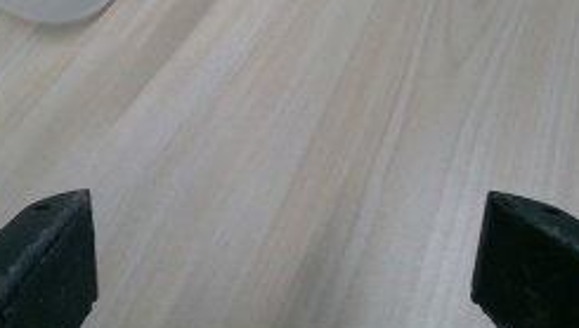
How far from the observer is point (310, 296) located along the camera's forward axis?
14.5 centimetres

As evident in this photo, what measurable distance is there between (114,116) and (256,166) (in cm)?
4.8

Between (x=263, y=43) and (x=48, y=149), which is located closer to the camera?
(x=48, y=149)

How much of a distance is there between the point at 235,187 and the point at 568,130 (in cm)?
12.6

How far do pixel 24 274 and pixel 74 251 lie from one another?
1.7 centimetres

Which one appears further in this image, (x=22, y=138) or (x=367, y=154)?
(x=367, y=154)

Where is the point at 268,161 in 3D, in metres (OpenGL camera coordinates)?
(-0.007, 0.001, -0.163)

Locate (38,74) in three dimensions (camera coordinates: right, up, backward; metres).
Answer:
(-0.082, 0.029, -0.161)

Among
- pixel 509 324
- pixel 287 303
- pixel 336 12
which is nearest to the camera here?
pixel 509 324

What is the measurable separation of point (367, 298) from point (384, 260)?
0.013 meters

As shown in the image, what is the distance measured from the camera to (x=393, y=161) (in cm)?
17.4

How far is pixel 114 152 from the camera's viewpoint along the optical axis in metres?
0.153

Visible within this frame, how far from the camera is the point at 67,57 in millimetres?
166

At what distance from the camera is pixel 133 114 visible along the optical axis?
16.1 centimetres

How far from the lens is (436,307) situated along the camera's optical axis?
0.496ft

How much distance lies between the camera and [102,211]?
0.143 m

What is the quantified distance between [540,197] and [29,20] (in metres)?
0.183

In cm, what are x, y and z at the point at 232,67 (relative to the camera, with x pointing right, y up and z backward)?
(-2.0, 3.3, -17.9)

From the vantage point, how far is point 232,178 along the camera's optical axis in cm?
15.8

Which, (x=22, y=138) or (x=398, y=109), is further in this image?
(x=398, y=109)

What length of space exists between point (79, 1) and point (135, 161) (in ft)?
0.211

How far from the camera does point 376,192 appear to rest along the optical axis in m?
0.167

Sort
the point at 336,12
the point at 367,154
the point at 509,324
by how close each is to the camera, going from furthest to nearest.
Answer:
the point at 336,12 > the point at 367,154 > the point at 509,324
